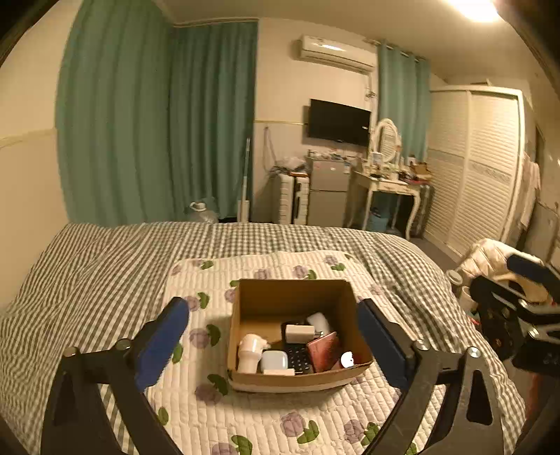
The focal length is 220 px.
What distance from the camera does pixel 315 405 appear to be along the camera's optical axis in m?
0.29

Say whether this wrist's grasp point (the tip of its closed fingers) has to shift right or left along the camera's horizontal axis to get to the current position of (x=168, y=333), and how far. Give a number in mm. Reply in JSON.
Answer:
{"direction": "left", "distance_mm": 49}

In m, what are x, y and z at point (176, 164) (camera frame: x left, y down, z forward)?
(1.052, -0.829, 2.119)

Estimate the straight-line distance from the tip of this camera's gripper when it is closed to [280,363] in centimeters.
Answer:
28.6

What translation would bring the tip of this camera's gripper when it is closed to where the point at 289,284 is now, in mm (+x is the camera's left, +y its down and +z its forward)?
(-35, 51, 278)

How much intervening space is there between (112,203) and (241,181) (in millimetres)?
1460

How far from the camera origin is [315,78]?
1830 mm

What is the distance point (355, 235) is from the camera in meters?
0.76

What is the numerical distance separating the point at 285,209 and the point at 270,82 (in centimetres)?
140.3

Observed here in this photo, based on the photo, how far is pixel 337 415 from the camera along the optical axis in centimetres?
26.8

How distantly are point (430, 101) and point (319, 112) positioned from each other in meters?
1.66

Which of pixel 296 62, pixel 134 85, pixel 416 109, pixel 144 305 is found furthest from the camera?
pixel 416 109

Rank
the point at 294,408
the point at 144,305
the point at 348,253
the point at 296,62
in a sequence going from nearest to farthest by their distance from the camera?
the point at 294,408 < the point at 144,305 < the point at 348,253 < the point at 296,62

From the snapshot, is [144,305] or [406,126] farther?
[406,126]

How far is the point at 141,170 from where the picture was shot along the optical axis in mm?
1449

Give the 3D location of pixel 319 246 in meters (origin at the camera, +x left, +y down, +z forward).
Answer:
(-0.152, 0.023, 0.677)

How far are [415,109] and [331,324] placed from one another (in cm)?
291.2

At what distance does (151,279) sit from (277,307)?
309mm

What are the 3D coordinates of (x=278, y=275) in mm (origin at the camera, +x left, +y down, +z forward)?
(-16, 94, 558)

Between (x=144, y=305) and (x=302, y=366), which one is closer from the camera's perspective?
(x=302, y=366)

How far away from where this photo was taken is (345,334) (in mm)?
380

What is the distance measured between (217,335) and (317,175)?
1.84 metres

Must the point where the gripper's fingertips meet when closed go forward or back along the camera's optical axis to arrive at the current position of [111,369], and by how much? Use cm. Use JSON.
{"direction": "back", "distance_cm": 8.0}

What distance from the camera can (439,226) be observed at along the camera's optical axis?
2.08m

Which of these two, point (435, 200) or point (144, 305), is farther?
point (435, 200)

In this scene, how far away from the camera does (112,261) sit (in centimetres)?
47.8

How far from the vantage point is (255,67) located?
69.07 inches
